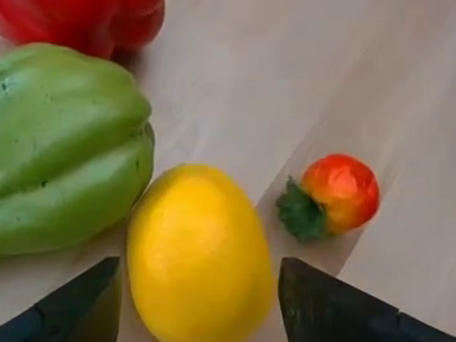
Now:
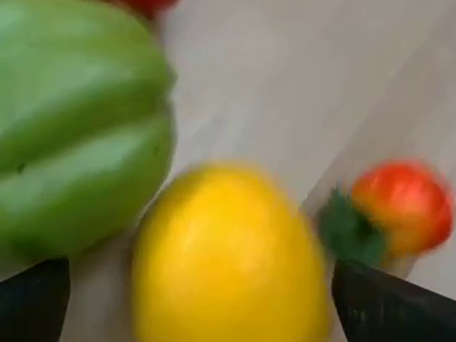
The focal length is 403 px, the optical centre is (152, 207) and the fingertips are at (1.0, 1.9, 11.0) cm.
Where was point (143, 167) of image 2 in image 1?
[129, 177]
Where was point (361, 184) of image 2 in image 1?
[308, 174]
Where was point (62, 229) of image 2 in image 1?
[75, 224]
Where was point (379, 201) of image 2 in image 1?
[321, 188]
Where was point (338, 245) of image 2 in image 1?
[293, 224]
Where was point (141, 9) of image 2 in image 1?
[128, 46]
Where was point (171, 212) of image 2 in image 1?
[154, 207]
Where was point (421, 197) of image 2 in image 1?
[351, 186]
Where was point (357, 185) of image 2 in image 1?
[305, 175]
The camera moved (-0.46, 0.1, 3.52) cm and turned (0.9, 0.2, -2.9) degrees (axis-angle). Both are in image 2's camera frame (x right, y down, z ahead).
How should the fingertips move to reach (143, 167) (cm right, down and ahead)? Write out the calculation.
Same point in image 1: (129, 177)
Lens distortion: small
Corrected for the turn = (129, 177) rotated by (-0.9, -0.2, 2.9) degrees = (129, 182)
Shift in y = 182 − 167 = 15 px
Pixels from centre = 182 − 207 = -25 px
Depth = (focal length × move down − pixels from centre × move ahead) ÷ shift = (403 × 0.1 − (-25) × 3.52) ÷ 15 = (40.3 − (-88)) ÷ 15 = 128.3 ÷ 15 = 8.6 cm
Right of the camera = (x − centre x) × depth ÷ focal length = (143 − 152) × 8.6 ÷ 403 = -0.2 cm
Down from the camera = (y − centre y) × depth ÷ focal length = (167 − 207) × 8.6 ÷ 403 = -0.9 cm
Offset = (right, down, depth) − fingertips = (-0.2, -0.9, 8.6) − (1.0, 1.9, 11.0) = (-1.2, -2.8, -2.4) cm
Would the fingertips close on that exact spot? no
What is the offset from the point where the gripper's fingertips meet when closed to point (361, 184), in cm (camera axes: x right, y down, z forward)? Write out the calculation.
Same point in image 1: (308, 174)
Lens distortion: small
Corrected for the turn = (308, 174) rotated by (-0.9, -0.2, 2.9) degrees = (308, 188)
Shift in x = 308 − 361 = -53 px
Pixels from centre = 308 − 152 = 156 px
Depth = (focal length × move right − pixels from centre × move ahead) ÷ shift = (403 × (-0.46) − 156 × 3.52) ÷ (-53) = (-185.38 − 549.12) ÷ (-53) = -734.5 ÷ (-53) = 13.9 cm
Right of the camera = (x − centre x) × depth ÷ focal length = (361 − 152) × 13.9 ÷ 403 = 7.2 cm
Down from the camera = (y − centre y) × depth ÷ focal length = (184 − 207) × 13.9 ÷ 403 = -0.8 cm
Offset = (right, down, depth) − fingertips = (7.2, -0.8, 13.9) − (1.0, 1.9, 11.0) = (6.2, -2.7, 2.9) cm
Would the fingertips close on that exact spot? no
